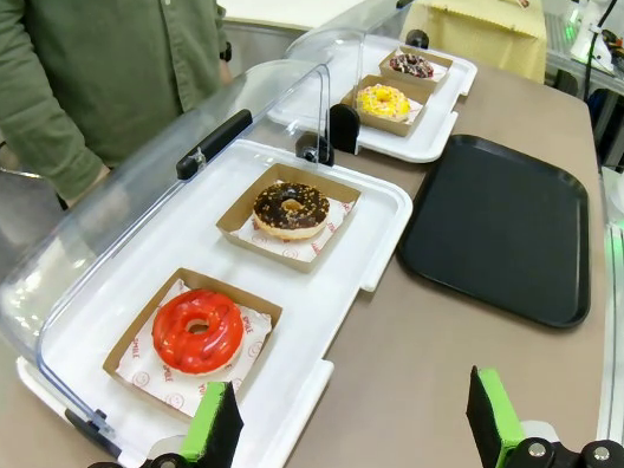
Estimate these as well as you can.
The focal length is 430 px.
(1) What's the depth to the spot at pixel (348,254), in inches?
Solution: 20.2 inches
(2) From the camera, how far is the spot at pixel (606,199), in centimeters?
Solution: 83.3 centimeters
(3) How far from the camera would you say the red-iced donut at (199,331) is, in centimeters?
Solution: 40.5 centimeters
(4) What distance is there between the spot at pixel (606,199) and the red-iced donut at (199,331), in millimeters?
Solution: 926 millimeters
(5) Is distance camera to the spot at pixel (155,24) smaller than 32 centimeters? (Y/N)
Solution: N
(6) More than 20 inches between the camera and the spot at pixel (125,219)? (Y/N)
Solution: N
